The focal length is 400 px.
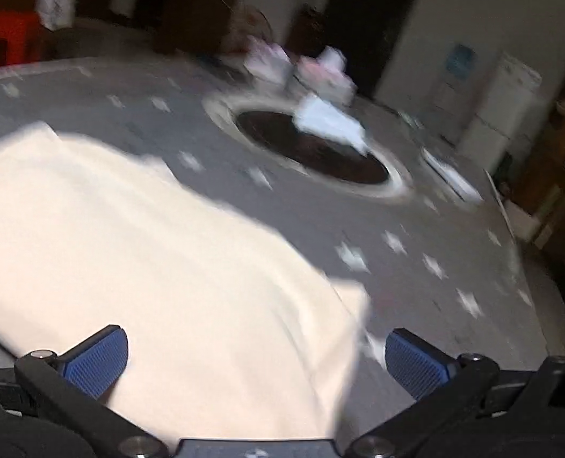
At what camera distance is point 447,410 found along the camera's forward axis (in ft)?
0.212

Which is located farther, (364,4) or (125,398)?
(364,4)

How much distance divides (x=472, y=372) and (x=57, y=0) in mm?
2427

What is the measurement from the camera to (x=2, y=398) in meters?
0.067

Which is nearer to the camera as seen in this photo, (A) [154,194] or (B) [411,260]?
(A) [154,194]

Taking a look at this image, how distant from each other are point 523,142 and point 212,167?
193.56 inches

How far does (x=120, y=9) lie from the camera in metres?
4.149

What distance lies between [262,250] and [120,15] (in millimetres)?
5144

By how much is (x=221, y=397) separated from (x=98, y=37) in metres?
4.308

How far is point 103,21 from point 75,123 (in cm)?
487.0

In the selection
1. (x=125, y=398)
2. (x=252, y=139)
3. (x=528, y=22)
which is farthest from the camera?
(x=528, y=22)

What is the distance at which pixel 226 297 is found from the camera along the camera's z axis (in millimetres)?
201

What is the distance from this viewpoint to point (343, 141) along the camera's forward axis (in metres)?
0.619

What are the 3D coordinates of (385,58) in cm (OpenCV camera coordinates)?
(129.7, -210.1, 449.6)

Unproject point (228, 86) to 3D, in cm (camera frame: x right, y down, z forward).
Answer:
(-9.0, -24.4, 64.8)

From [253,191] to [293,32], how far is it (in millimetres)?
4443

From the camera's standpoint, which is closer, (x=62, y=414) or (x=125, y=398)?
(x=62, y=414)

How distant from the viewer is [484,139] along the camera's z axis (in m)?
4.042

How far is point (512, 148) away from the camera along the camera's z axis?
13.654 ft

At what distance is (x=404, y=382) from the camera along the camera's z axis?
116 millimetres

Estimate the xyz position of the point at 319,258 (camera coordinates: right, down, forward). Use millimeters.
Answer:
(29, 23, 309)

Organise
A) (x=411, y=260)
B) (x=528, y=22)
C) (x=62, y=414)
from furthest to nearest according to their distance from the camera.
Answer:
(x=528, y=22) → (x=411, y=260) → (x=62, y=414)

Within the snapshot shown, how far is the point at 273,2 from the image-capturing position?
12.764 feet
